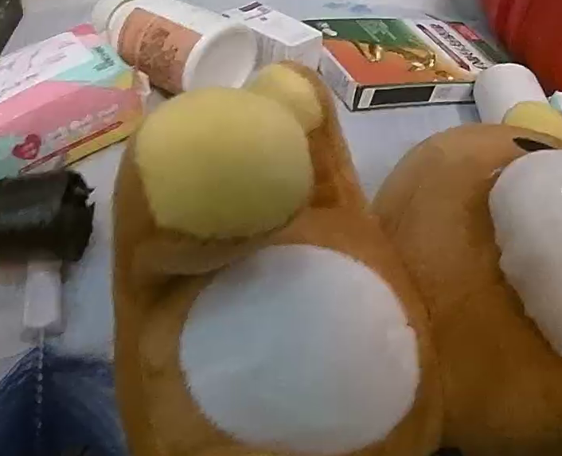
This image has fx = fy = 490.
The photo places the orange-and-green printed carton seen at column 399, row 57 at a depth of 285 mm.
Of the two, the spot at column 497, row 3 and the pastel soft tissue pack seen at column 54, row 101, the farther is the spot at column 497, row 3.
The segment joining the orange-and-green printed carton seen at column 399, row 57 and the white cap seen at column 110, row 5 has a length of 173 mm.
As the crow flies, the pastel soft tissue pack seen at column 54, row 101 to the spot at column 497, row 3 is 298 mm.
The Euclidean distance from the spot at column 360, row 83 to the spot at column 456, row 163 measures 159 mm.
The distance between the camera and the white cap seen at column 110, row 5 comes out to 257 mm.
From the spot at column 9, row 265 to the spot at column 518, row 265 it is 183 mm.
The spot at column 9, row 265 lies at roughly 180 mm from the camera.
